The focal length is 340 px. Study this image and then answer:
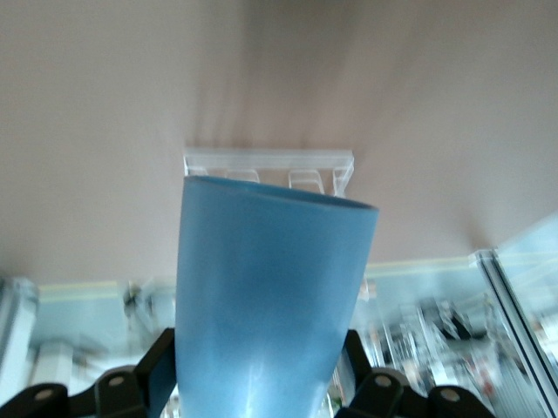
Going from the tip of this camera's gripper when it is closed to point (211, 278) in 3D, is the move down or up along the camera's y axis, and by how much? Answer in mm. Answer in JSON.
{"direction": "up", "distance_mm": 39}

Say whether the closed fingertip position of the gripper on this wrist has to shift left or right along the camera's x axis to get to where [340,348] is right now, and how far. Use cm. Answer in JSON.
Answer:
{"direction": "right", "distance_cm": 3.3}

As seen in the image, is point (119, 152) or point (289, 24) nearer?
point (289, 24)

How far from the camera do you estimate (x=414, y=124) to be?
42.2 centimetres

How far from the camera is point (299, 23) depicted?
292 millimetres

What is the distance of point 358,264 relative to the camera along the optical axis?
0.128 metres

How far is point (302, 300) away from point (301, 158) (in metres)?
0.347

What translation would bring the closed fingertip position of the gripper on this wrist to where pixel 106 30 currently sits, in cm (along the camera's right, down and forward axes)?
(-13.3, -21.2, 11.1)

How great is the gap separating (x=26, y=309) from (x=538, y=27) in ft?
3.054

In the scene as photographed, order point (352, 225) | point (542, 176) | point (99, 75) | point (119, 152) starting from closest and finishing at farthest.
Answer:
1. point (352, 225)
2. point (99, 75)
3. point (119, 152)
4. point (542, 176)

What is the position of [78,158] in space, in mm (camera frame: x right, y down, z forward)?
(-240, -64, 396)

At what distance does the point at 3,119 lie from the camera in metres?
0.336

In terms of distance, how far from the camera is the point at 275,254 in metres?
0.110

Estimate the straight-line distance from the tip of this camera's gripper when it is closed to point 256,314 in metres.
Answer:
0.055

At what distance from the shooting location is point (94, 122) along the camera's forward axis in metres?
0.353

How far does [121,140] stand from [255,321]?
33.7 cm

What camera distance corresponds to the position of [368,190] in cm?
54.3

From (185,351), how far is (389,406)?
0.241ft

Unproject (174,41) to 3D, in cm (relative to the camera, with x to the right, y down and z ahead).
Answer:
(-9.3, -14.9, 29.1)

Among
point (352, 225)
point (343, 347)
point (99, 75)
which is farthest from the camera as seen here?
point (99, 75)

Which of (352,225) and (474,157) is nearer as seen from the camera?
(352,225)

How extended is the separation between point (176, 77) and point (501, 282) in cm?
84.2

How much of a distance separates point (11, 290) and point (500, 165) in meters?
0.913

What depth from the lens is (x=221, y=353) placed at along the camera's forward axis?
0.120 meters

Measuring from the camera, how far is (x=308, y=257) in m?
0.113

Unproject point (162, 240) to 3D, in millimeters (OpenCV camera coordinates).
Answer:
(-210, 49, 595)
